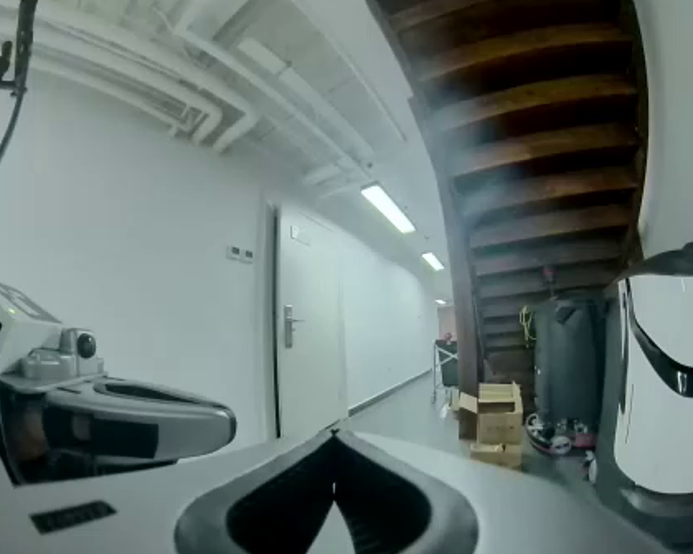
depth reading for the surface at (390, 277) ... 3.8 m
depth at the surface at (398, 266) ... 4.2 m
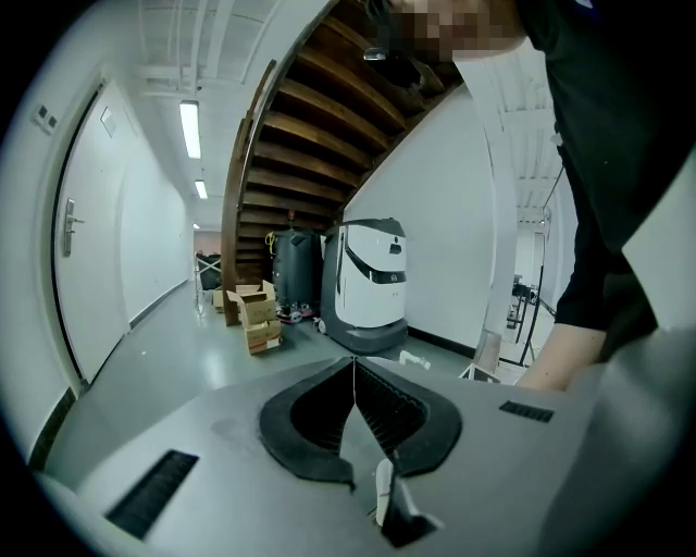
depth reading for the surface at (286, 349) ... 1.2 m
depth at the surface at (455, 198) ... 1.2 m
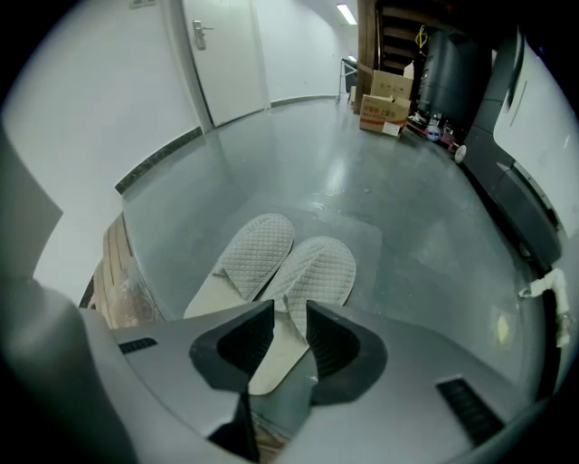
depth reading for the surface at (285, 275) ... 0.2 m
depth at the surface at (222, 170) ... 0.5 m
